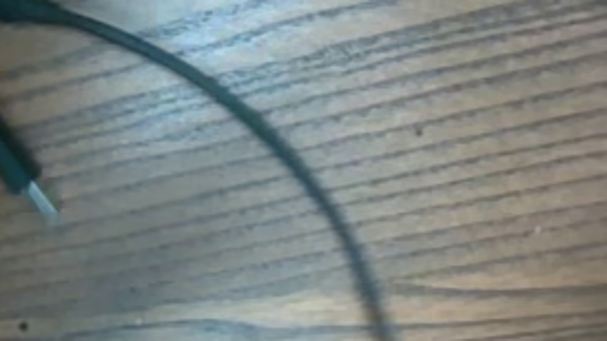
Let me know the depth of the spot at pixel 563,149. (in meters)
0.257 meters.
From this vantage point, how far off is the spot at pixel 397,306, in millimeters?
251 millimeters.
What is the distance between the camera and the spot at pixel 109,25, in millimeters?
208 millimeters.
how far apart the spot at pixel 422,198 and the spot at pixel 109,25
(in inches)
4.5 inches.
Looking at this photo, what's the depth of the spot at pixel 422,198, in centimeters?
24.6 centimeters.
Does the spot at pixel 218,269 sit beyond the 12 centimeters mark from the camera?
Yes.
